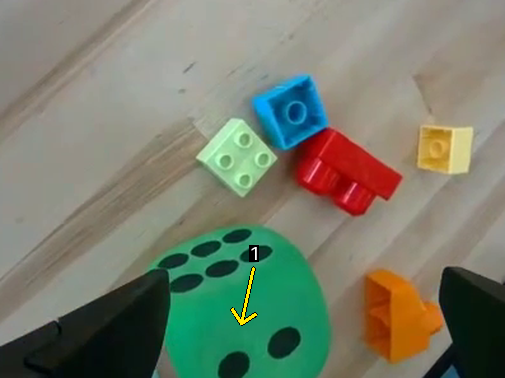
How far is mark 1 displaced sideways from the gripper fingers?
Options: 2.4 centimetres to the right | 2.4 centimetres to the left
2.4 centimetres to the left

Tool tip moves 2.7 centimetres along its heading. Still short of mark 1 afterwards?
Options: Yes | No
Yes

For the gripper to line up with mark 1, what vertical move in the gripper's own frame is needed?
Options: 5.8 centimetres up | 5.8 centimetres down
5.8 centimetres down

